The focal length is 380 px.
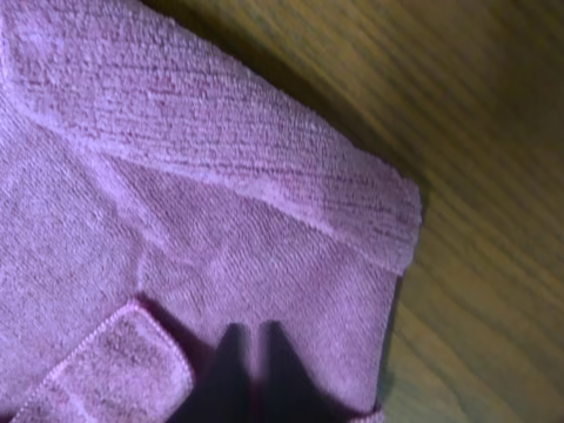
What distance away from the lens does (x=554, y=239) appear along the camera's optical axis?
189 millimetres

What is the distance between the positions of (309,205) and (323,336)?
0.067m

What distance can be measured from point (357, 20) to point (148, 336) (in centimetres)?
16.9

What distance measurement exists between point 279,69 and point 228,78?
0.099 ft

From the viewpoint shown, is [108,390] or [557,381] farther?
[557,381]

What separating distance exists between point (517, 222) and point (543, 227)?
1.3 centimetres

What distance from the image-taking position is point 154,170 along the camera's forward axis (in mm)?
161

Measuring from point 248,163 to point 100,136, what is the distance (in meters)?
0.056

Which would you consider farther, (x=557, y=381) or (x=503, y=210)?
(x=557, y=381)

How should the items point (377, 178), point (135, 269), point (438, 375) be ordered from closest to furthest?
point (377, 178)
point (135, 269)
point (438, 375)

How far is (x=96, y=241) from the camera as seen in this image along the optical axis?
0.556 ft

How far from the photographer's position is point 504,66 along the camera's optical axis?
0.539 feet

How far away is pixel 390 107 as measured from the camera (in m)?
0.165

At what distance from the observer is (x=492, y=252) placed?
189 mm

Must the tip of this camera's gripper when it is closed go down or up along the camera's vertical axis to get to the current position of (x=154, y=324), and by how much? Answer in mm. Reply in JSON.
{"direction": "down", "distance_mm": 20}

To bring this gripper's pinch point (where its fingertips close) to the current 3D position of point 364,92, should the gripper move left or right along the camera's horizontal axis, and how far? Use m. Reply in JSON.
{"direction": "right", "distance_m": 0.043}

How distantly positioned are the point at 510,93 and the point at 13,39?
7.71 inches

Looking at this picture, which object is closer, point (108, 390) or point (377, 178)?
point (377, 178)

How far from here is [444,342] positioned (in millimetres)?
202

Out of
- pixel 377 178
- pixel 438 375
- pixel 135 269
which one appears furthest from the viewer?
pixel 438 375

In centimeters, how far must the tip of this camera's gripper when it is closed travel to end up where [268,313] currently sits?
8.4

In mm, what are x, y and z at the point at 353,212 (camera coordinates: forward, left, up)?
(149, -27, 0)

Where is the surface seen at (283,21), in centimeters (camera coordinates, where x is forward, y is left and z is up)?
(15.1, 0.0, 7.5)

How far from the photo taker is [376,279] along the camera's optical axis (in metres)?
0.166

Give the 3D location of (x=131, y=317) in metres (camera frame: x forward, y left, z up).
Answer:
(0.178, 0.073, -0.051)

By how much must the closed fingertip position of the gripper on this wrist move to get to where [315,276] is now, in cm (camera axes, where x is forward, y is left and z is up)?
(7.6, -2.3, 0.6)

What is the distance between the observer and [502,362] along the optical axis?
20.8 cm
